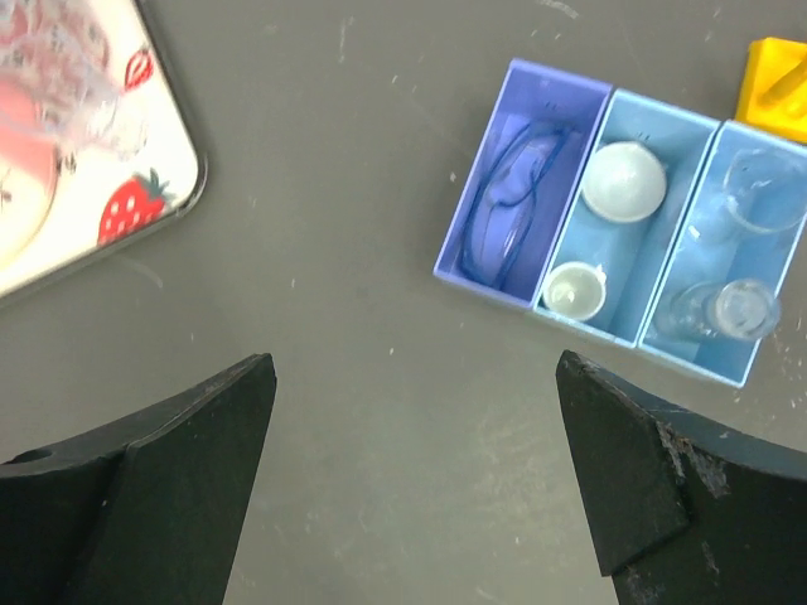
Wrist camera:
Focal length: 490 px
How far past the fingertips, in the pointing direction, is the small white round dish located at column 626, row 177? 25.1 cm
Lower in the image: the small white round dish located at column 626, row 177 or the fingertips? the fingertips
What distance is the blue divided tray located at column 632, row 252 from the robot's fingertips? 32.2 cm
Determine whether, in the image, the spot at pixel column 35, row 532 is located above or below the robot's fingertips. below
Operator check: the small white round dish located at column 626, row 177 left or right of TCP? right
